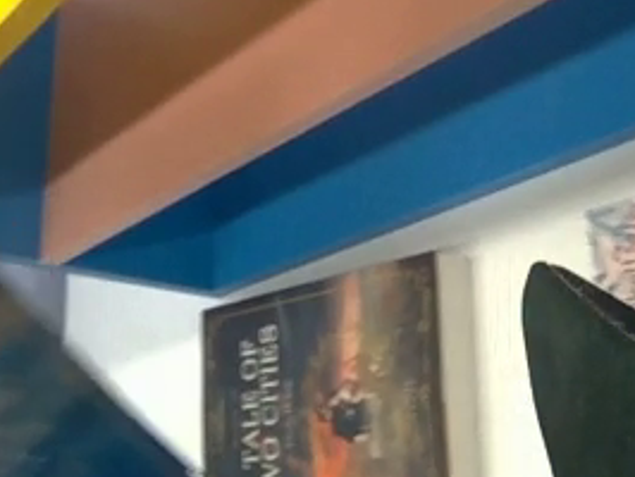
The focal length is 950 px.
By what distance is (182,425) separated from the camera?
0.68 m

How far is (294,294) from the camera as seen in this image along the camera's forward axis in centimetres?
56.8

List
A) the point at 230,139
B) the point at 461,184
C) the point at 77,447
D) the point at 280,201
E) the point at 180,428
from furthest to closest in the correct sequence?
the point at 180,428 → the point at 280,201 → the point at 461,184 → the point at 230,139 → the point at 77,447

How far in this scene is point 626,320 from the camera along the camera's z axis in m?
0.12

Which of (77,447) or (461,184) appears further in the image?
(461,184)

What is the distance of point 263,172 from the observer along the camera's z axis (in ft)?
2.08

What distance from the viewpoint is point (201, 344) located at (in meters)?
0.67

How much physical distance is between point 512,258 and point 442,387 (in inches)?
2.86

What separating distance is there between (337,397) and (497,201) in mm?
139

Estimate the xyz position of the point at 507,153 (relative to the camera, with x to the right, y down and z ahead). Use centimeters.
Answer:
(9.5, -4.3, 47.8)

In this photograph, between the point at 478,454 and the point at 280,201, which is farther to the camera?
the point at 280,201

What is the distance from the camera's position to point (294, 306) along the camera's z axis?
566mm

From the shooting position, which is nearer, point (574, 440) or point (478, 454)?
point (574, 440)

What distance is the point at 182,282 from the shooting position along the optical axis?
0.64 metres

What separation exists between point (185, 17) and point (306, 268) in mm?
186

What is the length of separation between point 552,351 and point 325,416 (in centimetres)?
40.4

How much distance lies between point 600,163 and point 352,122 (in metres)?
0.17

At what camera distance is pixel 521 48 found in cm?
48.1

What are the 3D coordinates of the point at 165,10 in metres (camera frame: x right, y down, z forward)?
(-0.082, -0.123, 0.501)

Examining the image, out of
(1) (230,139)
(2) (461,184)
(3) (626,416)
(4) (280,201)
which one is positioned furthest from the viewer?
(4) (280,201)

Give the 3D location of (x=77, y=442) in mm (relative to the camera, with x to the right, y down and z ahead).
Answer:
(-74, 63, 292)

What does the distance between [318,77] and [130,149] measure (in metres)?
0.16

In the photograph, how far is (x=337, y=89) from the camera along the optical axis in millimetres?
379
